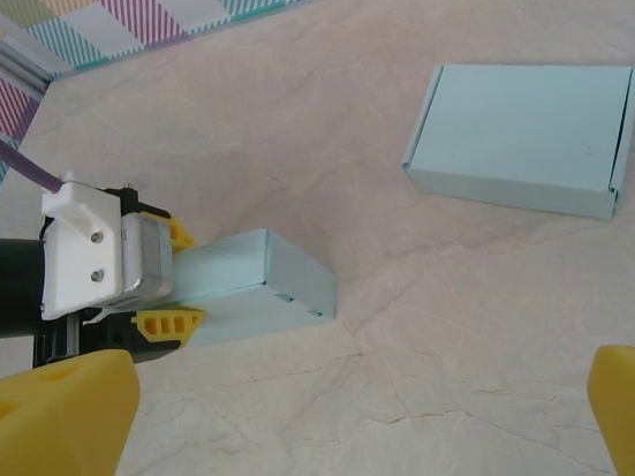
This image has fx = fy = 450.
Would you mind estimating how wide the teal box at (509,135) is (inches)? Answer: My estimate is 6.0 in.
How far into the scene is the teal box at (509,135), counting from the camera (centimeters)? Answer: The depth is 33.3 cm.
